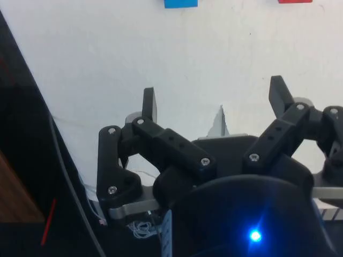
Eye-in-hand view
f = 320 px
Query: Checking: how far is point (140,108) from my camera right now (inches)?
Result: Point (140,108) sits about 27.8 in away.
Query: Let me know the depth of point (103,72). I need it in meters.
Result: Close to 0.639 m.
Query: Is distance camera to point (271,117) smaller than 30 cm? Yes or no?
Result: No
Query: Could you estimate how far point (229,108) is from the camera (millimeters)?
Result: About 703 mm from the camera.
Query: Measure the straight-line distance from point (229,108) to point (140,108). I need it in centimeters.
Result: Just about 19.2 cm.
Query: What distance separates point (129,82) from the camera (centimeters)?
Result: Roughly 65.6 cm.
